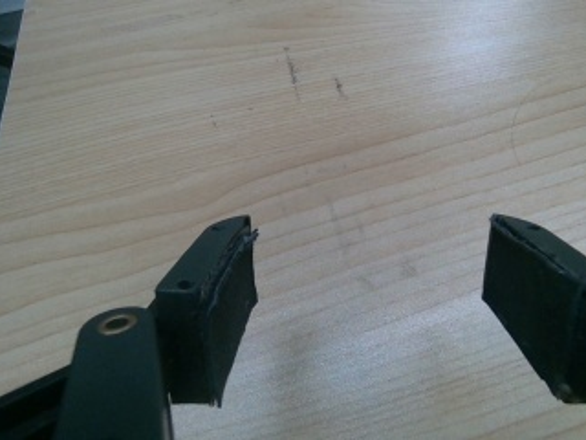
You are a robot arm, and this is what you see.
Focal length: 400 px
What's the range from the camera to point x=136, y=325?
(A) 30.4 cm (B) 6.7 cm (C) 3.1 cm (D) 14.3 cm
(B) 6.7 cm
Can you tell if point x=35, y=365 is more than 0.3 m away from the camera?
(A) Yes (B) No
(B) No
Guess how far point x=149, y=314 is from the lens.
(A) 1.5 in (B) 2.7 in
(B) 2.7 in
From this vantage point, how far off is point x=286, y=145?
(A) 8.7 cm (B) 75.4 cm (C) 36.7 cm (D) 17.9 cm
(D) 17.9 cm
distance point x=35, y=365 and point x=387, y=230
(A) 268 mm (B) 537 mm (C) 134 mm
(C) 134 mm
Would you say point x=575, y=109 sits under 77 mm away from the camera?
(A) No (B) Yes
(A) No
